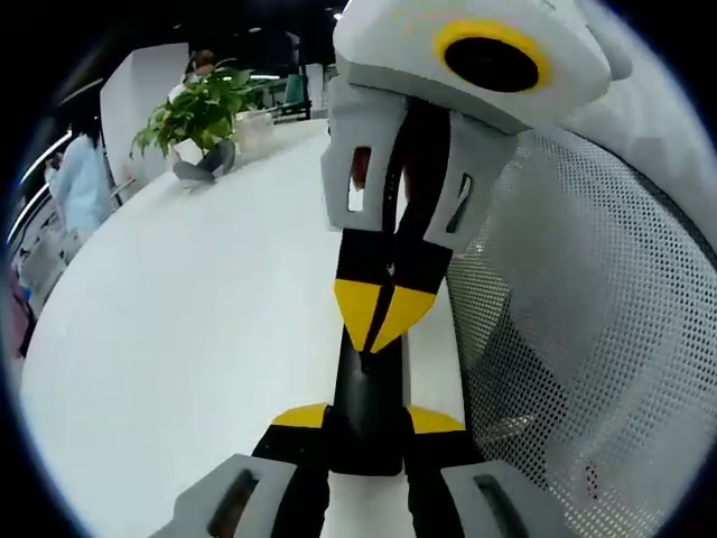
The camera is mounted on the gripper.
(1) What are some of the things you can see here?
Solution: table, leafy plant, black object, gripper fingers, grey mesh
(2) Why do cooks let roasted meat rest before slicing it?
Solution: Resting helps the meat keep its juices when it is cut.
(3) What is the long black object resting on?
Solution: the white table
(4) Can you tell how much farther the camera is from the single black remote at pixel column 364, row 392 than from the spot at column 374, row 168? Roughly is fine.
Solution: It's 4cm farther away.
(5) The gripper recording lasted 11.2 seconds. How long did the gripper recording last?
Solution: 11.2 seconds
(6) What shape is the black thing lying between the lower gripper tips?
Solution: a long rectangle
